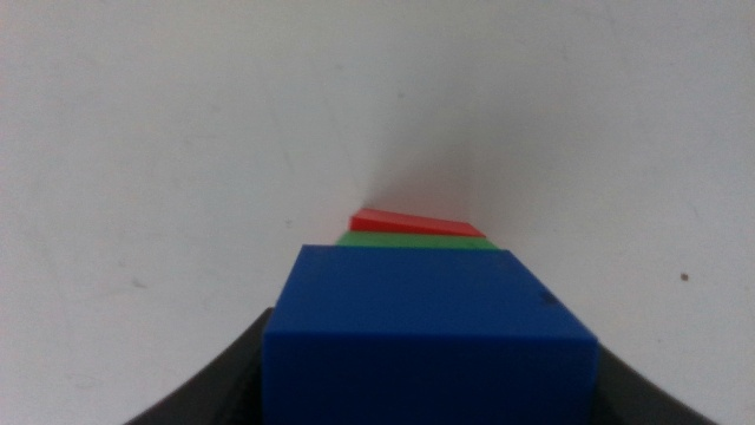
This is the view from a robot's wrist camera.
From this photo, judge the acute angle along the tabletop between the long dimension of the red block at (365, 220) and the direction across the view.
approx. 4°
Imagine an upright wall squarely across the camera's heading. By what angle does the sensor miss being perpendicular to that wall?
approx. 2°
